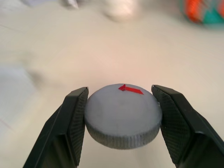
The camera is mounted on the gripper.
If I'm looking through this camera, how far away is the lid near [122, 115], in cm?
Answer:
7.5 cm
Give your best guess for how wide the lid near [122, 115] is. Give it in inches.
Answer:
1.7 in
